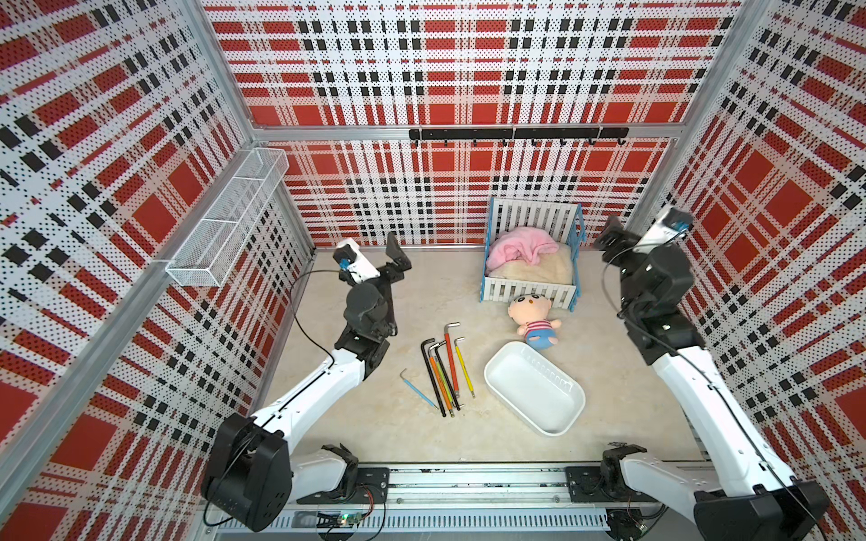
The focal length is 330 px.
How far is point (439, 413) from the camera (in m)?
0.859
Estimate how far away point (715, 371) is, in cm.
46.1
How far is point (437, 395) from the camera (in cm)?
88.5
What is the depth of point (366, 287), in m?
0.569
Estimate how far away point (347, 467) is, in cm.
64.7
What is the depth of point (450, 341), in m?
0.984
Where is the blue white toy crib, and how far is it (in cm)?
(530, 254), 101.3 cm
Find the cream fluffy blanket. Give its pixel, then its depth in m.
(555, 266), 1.063 m
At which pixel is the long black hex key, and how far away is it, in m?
(422, 346), 0.973 m
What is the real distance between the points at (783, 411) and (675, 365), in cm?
43.9
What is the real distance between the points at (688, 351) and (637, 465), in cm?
27.0
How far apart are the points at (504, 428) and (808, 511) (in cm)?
55.5
